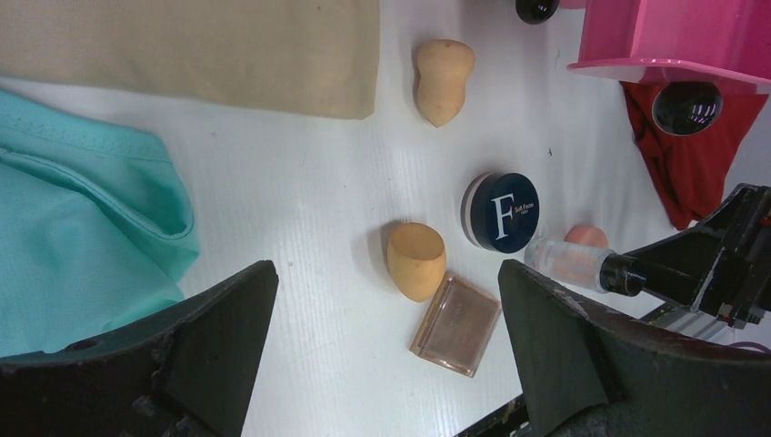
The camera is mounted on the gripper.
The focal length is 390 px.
Laterally, the navy compact at [499, 207] lies away from the gripper tips by 85 millimeters right.
Laterally, the square brown compact at [454, 334] lies away from the gripper tips by 52 millimeters right.
Laterally, the teal cloth at [100, 240] lies away from the gripper tips by 125 millimeters left.
